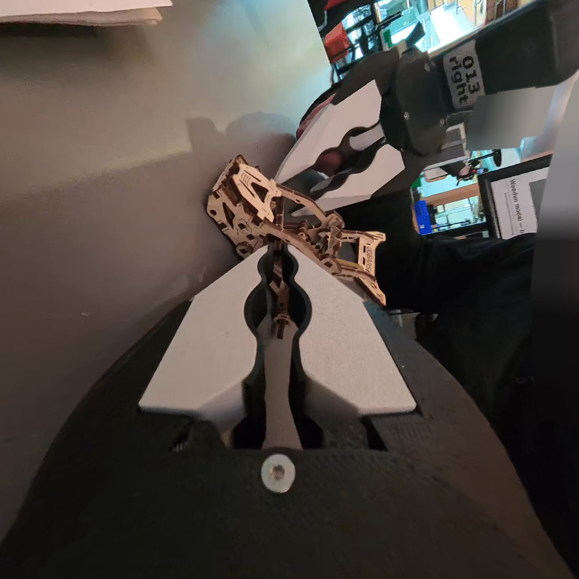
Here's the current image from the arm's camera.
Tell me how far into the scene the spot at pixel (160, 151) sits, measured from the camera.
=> 4.9 in
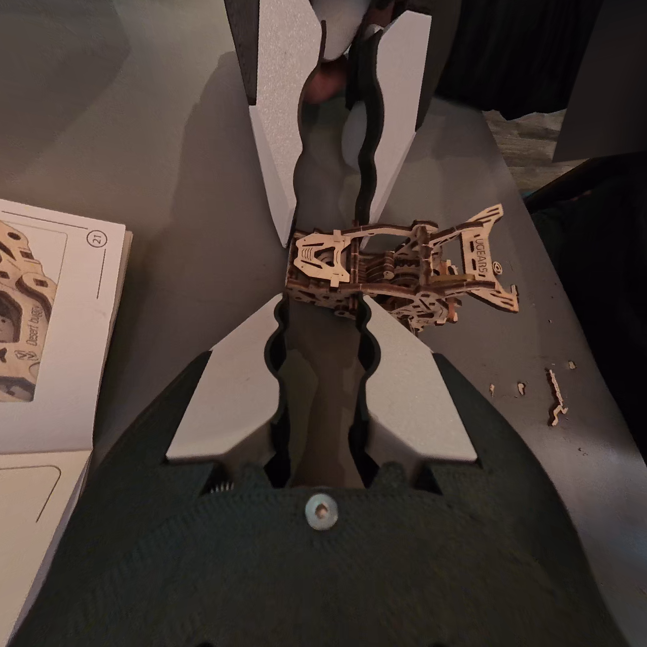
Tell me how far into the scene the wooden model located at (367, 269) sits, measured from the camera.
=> 6.1 in
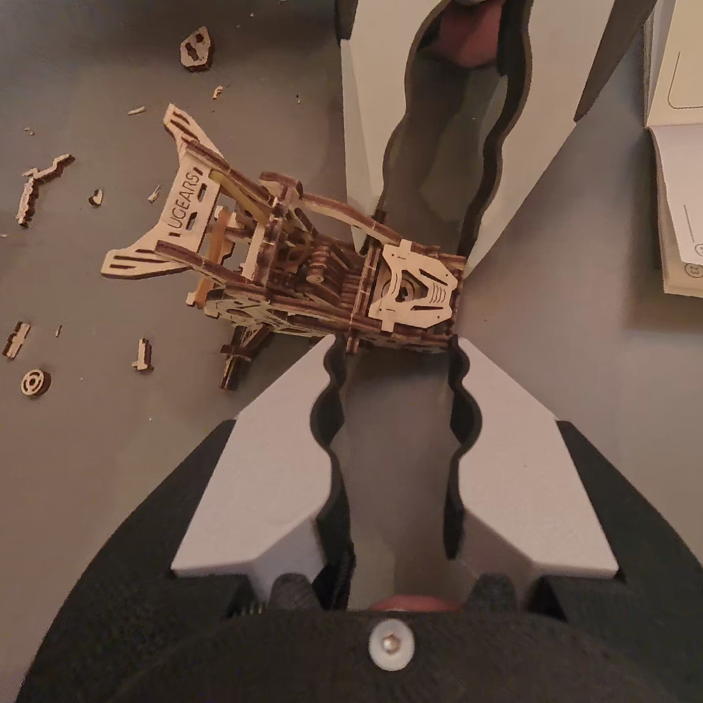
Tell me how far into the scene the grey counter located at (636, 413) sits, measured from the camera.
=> 5.0 in
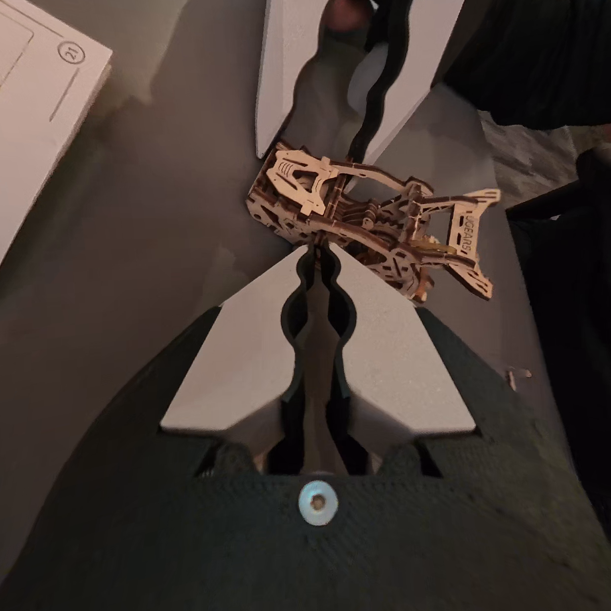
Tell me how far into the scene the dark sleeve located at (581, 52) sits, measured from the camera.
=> 11.0 in
